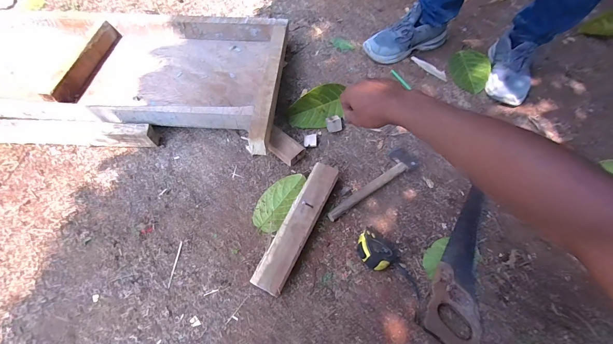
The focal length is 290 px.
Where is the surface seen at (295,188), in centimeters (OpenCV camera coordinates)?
(-2.5, 3.9, 69.5)

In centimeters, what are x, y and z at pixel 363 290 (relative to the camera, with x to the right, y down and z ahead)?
(11.5, 24.0, 59.5)

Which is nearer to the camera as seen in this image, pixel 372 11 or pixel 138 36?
pixel 138 36

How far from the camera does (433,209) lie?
0.69m

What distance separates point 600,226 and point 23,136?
3.578 feet

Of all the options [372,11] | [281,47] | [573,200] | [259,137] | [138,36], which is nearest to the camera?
[573,200]

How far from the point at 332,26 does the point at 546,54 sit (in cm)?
67.4

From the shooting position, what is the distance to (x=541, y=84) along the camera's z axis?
86.4cm

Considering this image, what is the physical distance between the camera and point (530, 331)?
55.7 centimetres

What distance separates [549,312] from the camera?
1.873 ft

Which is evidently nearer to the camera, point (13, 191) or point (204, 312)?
point (204, 312)

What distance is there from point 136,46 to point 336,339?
1.00 meters

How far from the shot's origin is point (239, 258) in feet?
2.05

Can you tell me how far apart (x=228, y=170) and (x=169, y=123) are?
195 millimetres

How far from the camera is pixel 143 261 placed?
619 millimetres

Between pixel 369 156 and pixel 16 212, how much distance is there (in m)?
0.84

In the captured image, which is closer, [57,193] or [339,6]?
[57,193]

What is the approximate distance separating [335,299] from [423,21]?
792mm

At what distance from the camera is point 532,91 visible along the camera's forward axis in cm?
85.3

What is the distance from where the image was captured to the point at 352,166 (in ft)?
2.44

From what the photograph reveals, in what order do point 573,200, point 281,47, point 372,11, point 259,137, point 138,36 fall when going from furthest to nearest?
point 372,11
point 138,36
point 281,47
point 259,137
point 573,200

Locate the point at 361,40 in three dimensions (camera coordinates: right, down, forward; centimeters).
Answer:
(18.1, -43.1, 96.2)

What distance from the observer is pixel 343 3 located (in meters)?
1.08
